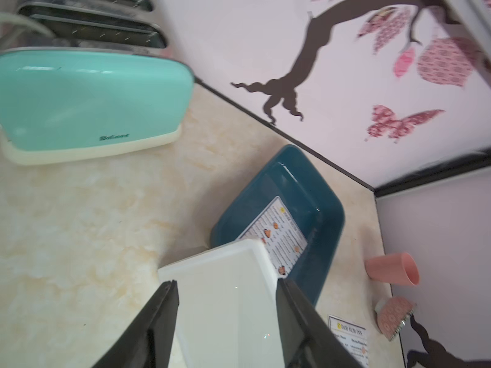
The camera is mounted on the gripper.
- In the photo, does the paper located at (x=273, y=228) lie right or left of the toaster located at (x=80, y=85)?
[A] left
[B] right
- B
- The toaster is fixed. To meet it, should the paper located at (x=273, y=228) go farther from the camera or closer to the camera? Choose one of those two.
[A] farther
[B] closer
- B
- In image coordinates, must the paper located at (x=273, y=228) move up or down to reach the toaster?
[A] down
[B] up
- B
